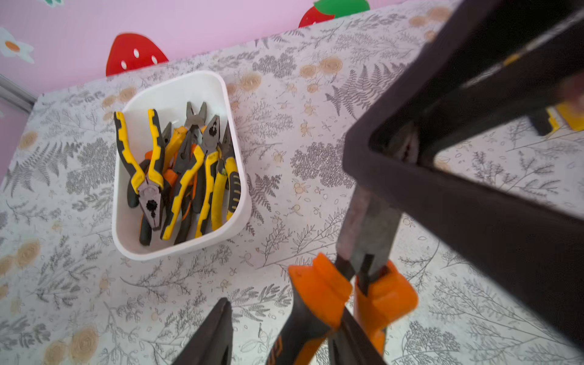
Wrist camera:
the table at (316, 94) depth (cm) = 31.8
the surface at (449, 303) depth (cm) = 20.8
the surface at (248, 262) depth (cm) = 24.8
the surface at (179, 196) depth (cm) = 25.9
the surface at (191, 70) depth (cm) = 39.7
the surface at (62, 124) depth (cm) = 39.9
